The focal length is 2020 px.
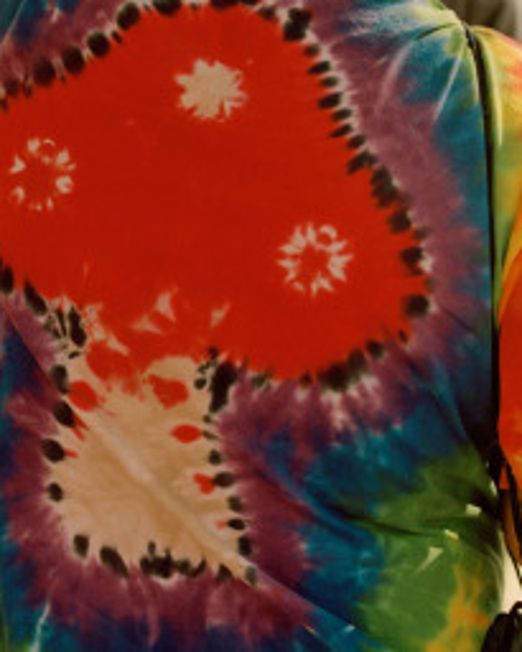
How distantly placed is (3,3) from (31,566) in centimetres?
49

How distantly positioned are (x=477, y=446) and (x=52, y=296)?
0.39 m

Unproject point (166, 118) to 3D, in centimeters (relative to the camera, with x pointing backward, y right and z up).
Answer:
(-168, -8, 17)

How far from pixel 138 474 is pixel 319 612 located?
20cm

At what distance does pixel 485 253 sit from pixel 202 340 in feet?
0.79

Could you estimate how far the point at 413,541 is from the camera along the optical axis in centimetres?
168

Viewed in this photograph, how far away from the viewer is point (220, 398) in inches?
66.0

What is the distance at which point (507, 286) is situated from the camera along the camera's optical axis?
164cm

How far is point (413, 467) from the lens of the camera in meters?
1.68

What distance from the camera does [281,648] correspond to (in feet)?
5.45

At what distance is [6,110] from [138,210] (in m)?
0.17

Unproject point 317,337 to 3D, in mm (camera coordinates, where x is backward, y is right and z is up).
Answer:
(-1656, 46, -9)

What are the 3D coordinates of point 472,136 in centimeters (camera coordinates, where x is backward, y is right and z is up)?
(-164, 17, 15)

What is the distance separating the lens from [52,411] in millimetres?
1760

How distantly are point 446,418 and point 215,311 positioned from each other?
21 centimetres

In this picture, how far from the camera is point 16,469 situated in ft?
5.85

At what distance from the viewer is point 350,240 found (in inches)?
65.1

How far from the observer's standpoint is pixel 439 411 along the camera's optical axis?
167cm
